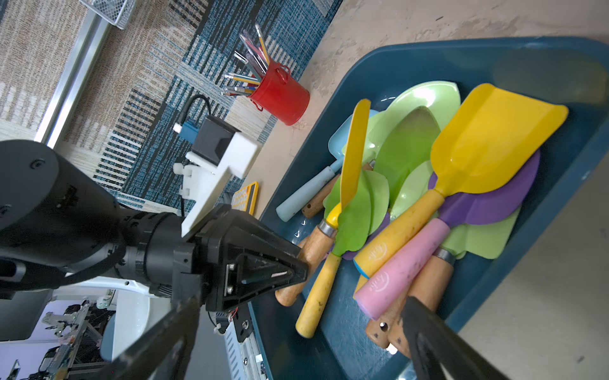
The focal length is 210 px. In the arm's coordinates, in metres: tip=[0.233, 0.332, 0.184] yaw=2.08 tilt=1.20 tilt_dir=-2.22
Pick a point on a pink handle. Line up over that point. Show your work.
Pink handle: at (392, 279)
Going straight down, the gripper lands at: (435, 322)
Gap right in the image ~ -0.010 m
Gap up in the image ~ 0.030 m
Image right, in the arm's axes = (cos(yaw), sin(yaw)) = (cos(2.08), sin(2.08)) = (-0.487, 0.873)
Image up, in the arm's axes = (-sin(yaw), cos(yaw)) = (-0.873, -0.487)
Move = gap right * image right + gap up * image up = -0.010 * (-0.487, 0.873) + 0.030 * (-0.873, -0.487) = (-0.021, -0.023) m
Target = tip + move = (0.233, 0.332) + (-0.021, -0.023) = (0.212, 0.309) m
Distance to move = sqrt((-0.021)**2 + (-0.023)**2) = 0.031 m
Lined up to begin with (within 0.02 m)? 0.031 >= 0.02, so no
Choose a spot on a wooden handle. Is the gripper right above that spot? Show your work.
Wooden handle: at (318, 244)
Going straight down, the gripper lands at: (435, 322)
Gap right in the image ~ -0.055 m
Gap up in the image ~ 0.059 m
Image right, in the arm's axes = (cos(yaw), sin(yaw)) = (cos(2.08), sin(2.08)) = (-0.487, 0.873)
Image up, in the arm's axes = (-sin(yaw), cos(yaw)) = (-0.873, -0.487)
Move = gap right * image right + gap up * image up = -0.055 * (-0.487, 0.873) + 0.059 * (-0.873, -0.487) = (-0.025, -0.077) m
Target = tip + move = (0.233, 0.332) + (-0.025, -0.077) = (0.208, 0.255) m
Distance to move = sqrt((-0.025)**2 + (-0.077)**2) = 0.081 m
Lined up (within 0.02 m)? 0.081 >= 0.02, so no
